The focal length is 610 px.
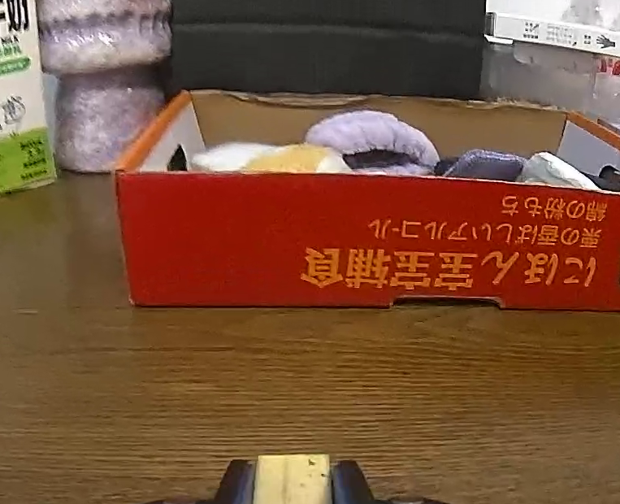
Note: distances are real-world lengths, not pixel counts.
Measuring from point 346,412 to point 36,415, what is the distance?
0.411 ft

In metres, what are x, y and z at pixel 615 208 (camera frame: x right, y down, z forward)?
(0.155, -0.026, 0.281)

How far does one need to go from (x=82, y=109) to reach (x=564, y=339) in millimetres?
417

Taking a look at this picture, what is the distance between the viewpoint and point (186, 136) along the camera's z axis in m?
0.429

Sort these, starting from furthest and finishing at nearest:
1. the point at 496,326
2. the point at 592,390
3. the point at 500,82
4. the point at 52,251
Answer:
the point at 500,82, the point at 52,251, the point at 496,326, the point at 592,390

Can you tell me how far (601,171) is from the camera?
42.9cm

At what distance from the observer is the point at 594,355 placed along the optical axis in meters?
0.272

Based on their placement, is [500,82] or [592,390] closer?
[592,390]

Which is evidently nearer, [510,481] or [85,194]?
[510,481]

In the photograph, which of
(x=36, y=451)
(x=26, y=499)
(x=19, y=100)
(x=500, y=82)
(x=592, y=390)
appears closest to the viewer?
(x=26, y=499)

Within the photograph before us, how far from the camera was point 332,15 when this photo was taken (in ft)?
1.539

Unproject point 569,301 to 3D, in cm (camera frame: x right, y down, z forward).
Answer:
(14.0, 2.4, 30.5)

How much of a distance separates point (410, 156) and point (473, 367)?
0.731ft

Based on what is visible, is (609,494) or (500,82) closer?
(609,494)

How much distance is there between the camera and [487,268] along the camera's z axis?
29.4 cm

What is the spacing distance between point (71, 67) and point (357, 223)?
31.3cm

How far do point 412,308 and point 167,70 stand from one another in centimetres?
33.0

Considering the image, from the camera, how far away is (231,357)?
26.2 cm

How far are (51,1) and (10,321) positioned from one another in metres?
0.292

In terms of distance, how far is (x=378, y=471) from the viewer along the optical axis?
0.202 m

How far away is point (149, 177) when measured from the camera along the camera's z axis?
0.873 ft

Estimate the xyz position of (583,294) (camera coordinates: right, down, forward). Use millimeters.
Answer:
(147, 20, 304)

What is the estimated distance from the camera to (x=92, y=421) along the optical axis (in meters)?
0.220
